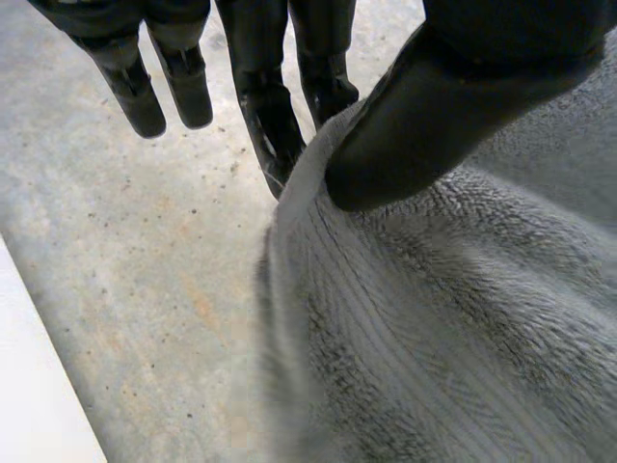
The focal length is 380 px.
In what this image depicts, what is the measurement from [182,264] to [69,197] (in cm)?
25.1

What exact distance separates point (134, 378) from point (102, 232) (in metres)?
0.246

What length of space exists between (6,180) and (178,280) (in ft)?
1.264

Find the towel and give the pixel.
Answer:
[463, 318]

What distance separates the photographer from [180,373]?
0.556 meters

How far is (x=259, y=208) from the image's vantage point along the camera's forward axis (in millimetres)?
637

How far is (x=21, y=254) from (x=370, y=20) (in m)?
0.791

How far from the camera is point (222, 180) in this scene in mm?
657

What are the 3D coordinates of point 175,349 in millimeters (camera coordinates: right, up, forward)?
(-201, -173, 567)

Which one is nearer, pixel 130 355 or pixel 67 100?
pixel 130 355

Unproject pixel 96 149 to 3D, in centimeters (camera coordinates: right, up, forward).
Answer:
(-39.0, 15.5, 68.9)

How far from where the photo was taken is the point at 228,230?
625 millimetres

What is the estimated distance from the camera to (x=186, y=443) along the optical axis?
0.528 m

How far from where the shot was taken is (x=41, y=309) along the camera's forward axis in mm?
597

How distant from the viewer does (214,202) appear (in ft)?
2.110

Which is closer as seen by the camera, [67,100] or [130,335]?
[130,335]

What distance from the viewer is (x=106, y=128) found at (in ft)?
2.313
